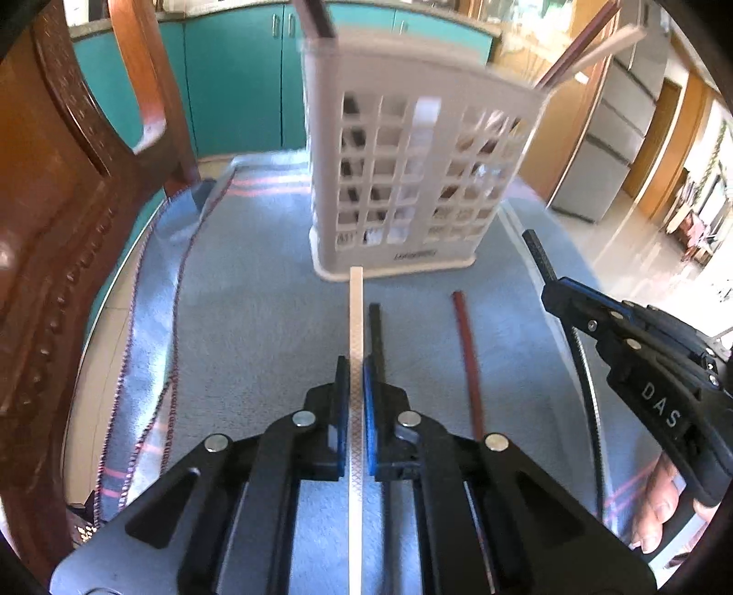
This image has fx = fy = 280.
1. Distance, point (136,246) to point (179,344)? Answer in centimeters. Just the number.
89.6
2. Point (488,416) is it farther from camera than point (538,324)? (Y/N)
N.
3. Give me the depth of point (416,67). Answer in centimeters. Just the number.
9.2
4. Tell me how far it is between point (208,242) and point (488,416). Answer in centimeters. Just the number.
23.2
